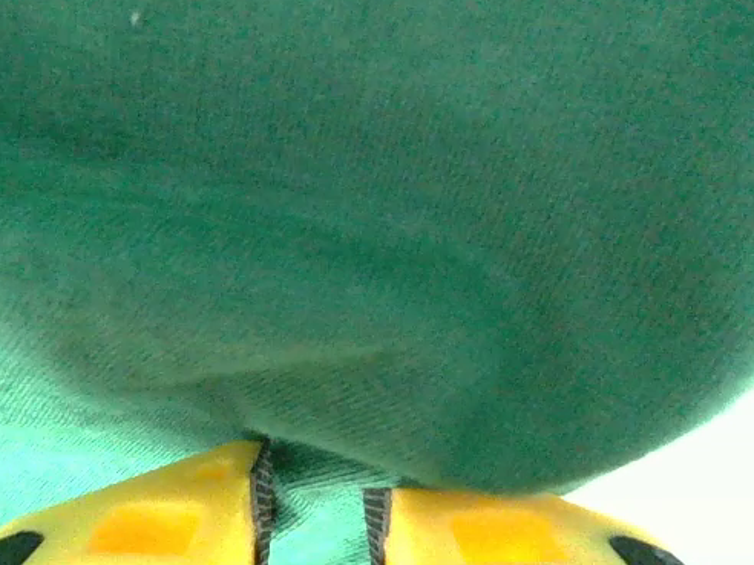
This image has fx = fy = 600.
To face the green cloth located at (x=319, y=164) head-on, the arm should shift in its camera frame up.
Centering the tool tip on the green cloth located at (x=319, y=164) calls for a sideways translation of 0.1 cm to the left.
